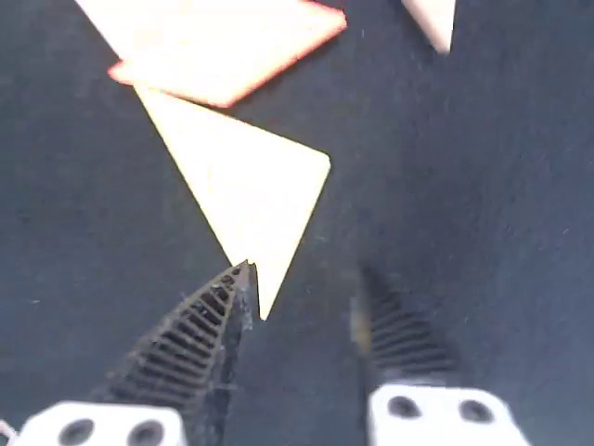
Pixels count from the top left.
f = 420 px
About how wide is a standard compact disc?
About 12 cm
Estimate the distance between the camera and the yellow triangle at pixel x=245, y=186. Roughly is fine.
158 mm.
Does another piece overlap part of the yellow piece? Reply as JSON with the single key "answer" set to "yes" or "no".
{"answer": "yes"}
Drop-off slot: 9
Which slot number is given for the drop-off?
Slot 9
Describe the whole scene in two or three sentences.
Some flat, brightly lit pieces with straight edges lie on a dark surface, including a yellow one and an orange-red one. Part of a paler piece shows at the top right. Two black ridged gripper fingers with white bases reach in from the bottom of the photo.
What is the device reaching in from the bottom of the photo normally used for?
It is a gripper, used for grasping and holding objects.
